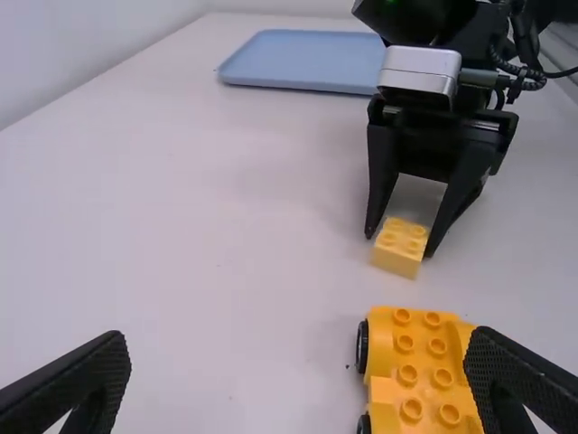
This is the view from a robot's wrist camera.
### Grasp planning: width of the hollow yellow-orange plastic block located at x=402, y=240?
0.031m or so.

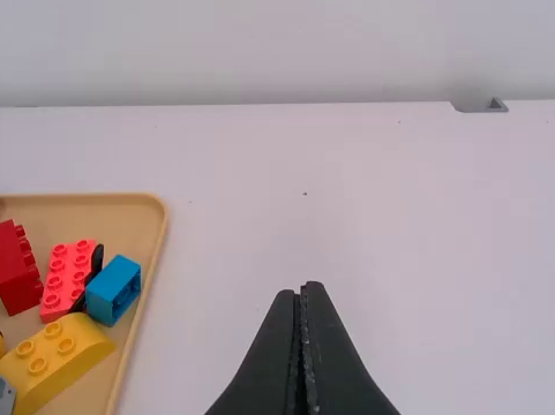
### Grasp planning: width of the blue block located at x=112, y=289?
0.043m or so.

